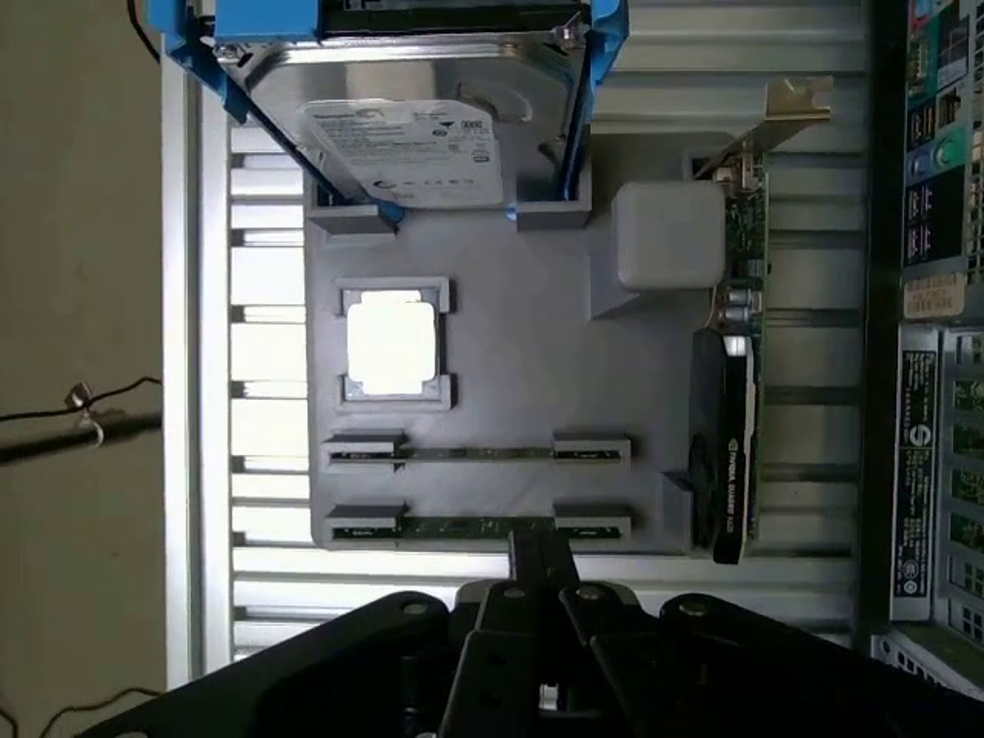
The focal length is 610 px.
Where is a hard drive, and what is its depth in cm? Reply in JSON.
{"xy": [408, 146], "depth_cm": 21.4}
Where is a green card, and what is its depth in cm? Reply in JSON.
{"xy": [735, 385], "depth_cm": 22.5}
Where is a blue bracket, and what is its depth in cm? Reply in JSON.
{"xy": [592, 93], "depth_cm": 17.2}
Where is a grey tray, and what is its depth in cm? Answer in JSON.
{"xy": [508, 339], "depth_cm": 30.1}
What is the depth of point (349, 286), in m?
0.294
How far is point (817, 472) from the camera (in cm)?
30.6
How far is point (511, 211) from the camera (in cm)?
29.6
